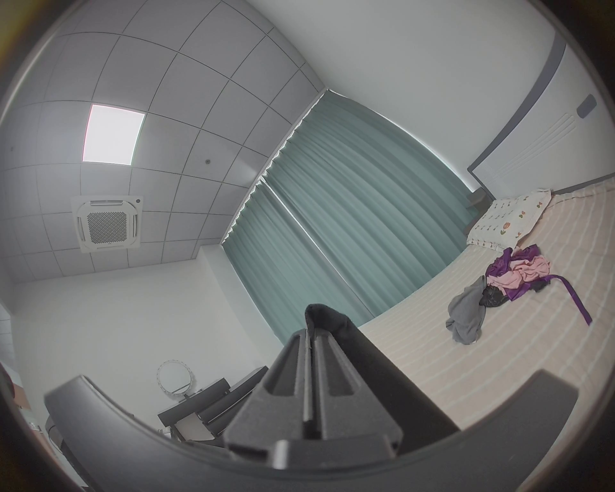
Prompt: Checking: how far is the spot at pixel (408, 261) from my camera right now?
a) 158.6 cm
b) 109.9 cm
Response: a)

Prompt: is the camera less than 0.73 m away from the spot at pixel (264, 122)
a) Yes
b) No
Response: b)

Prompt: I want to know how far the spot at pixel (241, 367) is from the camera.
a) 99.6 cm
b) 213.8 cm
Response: b)

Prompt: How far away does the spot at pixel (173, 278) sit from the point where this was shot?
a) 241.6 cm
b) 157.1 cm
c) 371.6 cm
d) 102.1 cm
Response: a)

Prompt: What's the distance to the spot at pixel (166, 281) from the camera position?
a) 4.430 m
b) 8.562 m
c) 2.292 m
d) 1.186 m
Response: c)

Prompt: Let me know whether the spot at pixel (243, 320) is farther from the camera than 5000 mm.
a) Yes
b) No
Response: b)

